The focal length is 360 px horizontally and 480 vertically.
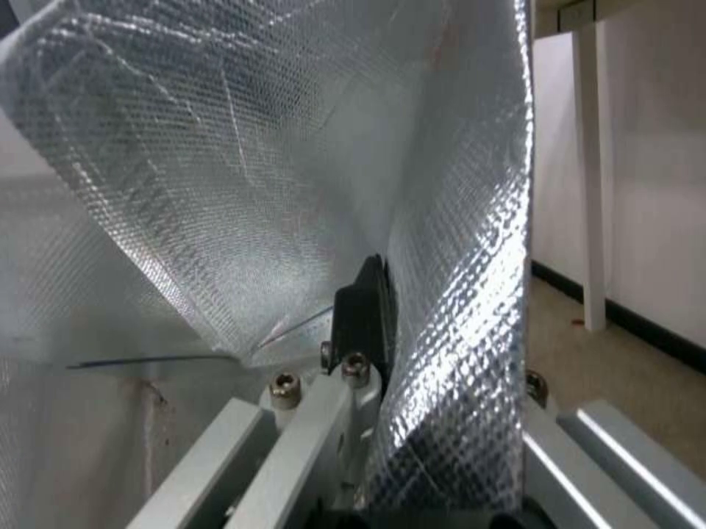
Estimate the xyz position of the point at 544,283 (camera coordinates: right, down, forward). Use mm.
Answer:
(738, 45, 1397)

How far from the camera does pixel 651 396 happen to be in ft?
2.74

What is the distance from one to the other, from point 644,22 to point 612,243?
1.496 feet

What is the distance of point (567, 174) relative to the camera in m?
1.23

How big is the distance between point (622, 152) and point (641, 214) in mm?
140

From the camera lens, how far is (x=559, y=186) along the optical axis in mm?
1288

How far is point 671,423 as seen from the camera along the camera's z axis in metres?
0.76

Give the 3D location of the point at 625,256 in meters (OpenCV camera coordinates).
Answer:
(0.787, -0.026, 1.038)

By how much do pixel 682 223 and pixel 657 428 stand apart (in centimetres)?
38.4

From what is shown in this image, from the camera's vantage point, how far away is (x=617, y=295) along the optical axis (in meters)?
1.09

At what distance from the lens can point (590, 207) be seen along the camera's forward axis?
1.01 metres

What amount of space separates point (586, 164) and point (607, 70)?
8.53 inches

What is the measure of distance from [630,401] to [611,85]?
64.9 cm

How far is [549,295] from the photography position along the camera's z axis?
131.4 centimetres

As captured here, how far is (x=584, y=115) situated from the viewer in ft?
3.17

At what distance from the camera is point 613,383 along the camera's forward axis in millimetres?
892

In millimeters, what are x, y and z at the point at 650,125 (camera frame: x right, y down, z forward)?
(748, -274, 901)

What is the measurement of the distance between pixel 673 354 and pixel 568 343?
9.37 inches
